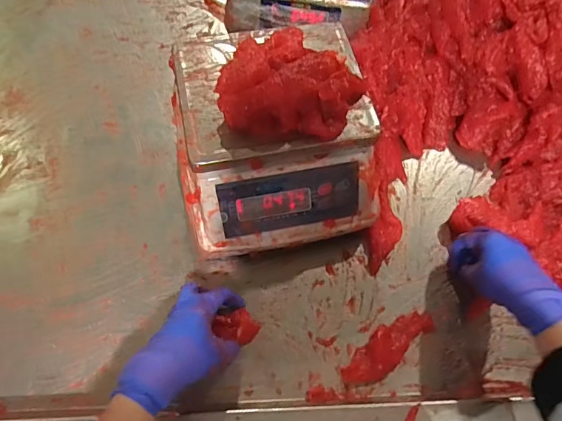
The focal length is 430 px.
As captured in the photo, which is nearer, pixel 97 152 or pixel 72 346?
pixel 72 346

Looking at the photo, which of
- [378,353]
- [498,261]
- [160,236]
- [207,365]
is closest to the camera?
[207,365]

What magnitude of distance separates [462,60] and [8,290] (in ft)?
2.205

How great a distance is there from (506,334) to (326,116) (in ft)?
1.145

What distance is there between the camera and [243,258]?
551mm

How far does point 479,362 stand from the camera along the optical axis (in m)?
0.514

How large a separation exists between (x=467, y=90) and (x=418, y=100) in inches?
3.06

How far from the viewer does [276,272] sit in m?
0.551

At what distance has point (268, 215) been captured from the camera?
0.504 meters

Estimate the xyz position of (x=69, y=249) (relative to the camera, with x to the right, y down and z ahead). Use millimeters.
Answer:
(-274, 50, 553)

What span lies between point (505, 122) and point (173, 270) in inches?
19.74

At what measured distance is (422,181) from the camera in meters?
0.611

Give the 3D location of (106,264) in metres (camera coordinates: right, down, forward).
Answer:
(-0.223, 0.068, 0.546)

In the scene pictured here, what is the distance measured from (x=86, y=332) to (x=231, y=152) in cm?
28.3

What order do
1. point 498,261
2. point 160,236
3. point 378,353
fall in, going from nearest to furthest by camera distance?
point 498,261, point 378,353, point 160,236

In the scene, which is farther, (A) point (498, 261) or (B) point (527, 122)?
(B) point (527, 122)

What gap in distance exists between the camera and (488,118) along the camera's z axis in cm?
60.4

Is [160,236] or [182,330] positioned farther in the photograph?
[160,236]

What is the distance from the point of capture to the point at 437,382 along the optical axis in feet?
1.643

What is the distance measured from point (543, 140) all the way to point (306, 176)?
0.347m

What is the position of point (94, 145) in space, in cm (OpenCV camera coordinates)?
(-26.7, -9.3, 61.2)

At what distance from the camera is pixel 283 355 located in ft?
1.669

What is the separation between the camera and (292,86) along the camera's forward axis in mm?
419
